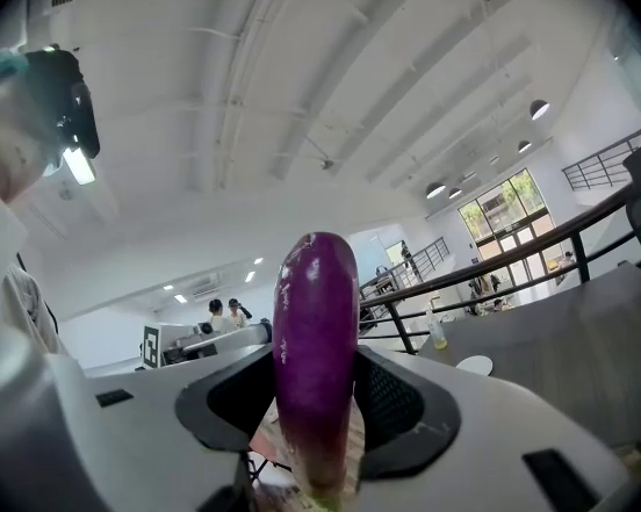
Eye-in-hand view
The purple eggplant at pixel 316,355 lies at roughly 0.07 m from the camera.
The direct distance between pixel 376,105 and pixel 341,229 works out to 2.53 m.
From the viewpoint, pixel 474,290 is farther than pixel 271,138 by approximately 3.29 m.
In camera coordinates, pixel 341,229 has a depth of 3.66 m.
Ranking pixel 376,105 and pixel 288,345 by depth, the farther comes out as pixel 376,105.
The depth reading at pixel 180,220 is 2.04 m.
